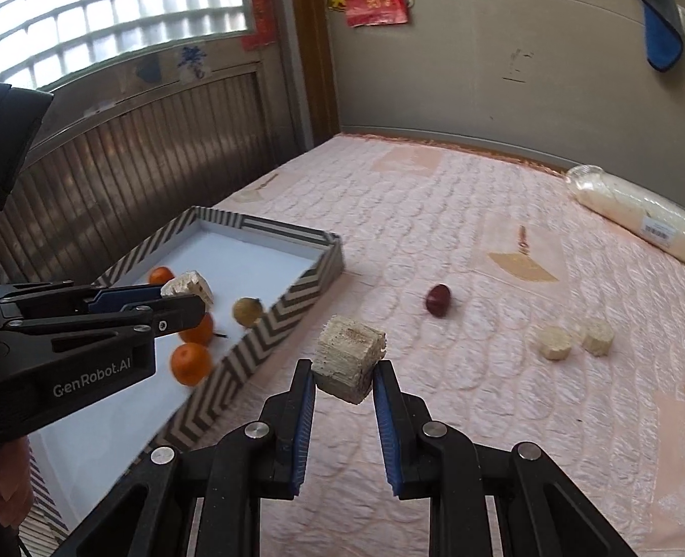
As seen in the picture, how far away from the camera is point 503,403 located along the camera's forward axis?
0.565 ft

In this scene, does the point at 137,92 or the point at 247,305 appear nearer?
the point at 247,305

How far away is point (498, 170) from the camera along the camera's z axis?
457 millimetres

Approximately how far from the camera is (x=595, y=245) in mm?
289

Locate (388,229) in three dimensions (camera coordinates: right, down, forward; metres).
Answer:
(0.051, -0.054, 0.336)

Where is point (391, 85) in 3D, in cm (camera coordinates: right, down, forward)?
(12.3, -48.1, 66.6)

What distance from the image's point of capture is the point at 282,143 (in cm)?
72.0

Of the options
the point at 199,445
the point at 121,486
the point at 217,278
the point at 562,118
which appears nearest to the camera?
the point at 121,486

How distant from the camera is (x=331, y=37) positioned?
2.112 feet

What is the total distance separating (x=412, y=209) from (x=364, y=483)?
30.3 centimetres

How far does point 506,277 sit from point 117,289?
0.991ft

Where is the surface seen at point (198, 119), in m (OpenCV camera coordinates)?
(-0.274, -0.308, 0.500)

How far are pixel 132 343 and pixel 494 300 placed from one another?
10.00 inches

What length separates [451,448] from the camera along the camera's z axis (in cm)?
6.7

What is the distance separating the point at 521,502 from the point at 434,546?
23 mm

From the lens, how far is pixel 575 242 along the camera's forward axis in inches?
11.62

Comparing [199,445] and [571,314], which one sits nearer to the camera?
[199,445]

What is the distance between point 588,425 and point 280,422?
0.664 feet

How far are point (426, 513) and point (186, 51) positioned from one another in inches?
27.18

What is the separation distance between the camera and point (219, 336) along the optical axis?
0.24 metres

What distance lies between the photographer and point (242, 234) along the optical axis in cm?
33.7

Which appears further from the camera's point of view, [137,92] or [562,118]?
[562,118]

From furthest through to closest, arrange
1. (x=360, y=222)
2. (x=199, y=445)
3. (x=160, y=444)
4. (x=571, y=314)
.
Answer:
(x=360, y=222)
(x=571, y=314)
(x=199, y=445)
(x=160, y=444)
